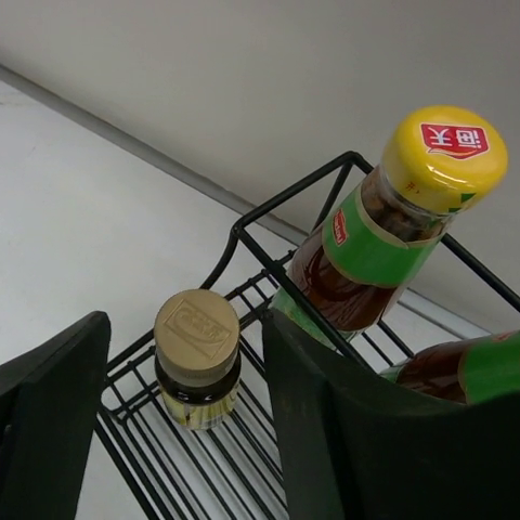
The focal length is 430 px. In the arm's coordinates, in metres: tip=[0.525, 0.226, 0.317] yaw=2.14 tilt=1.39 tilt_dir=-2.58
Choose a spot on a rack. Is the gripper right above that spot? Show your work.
Rack: at (221, 471)
Going straight down, the gripper lands at: (185, 318)
Offset right in the picture ≈ 0.030 m
Offset up in the picture ≈ -0.031 m
Picture right, in the arm's axes = (cos(yaw), sin(yaw)) = (cos(2.14), sin(2.14)) = (-0.539, 0.842)
Picture up, in the arm's axes = (-sin(yaw), cos(yaw)) = (-0.842, -0.539)
Move = offset right × picture right + offset up × picture up = 0.030 × (-0.539, 0.842) + (-0.031) × (-0.842, -0.539) = (0.010, 0.042) m
Goal = tip + move = (0.525, 0.226) + (0.010, 0.042) = (0.535, 0.268) m
Distance to move = √(0.010² + 0.042²) = 0.043 m
Lined up (within 0.02 m)? 0.043 ≥ 0.02, so no
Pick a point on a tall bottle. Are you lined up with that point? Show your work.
Tall bottle: at (444, 156)
Going straight down, the gripper lands at: (185, 318)
Offset right in the picture ≈ 0.073 m
Offset up in the picture ≈ 0.028 m
Picture right, in the arm's axes = (cos(yaw), sin(yaw)) = (cos(2.14), sin(2.14)) = (-0.539, 0.842)
Picture up, in the arm's axes = (-sin(yaw), cos(yaw)) = (-0.842, -0.539)
Move = offset right × picture right + offset up × picture up = 0.073 × (-0.539, 0.842) + 0.028 × (-0.842, -0.539) = (-0.063, 0.046) m
Goal = tip + move = (0.525, 0.226) + (-0.063, 0.046) = (0.462, 0.272) m
Distance to move = √((-0.063)² + 0.046²) = 0.078 m
Lined up (within 0.02 m)? 0.078 ≥ 0.02, so no
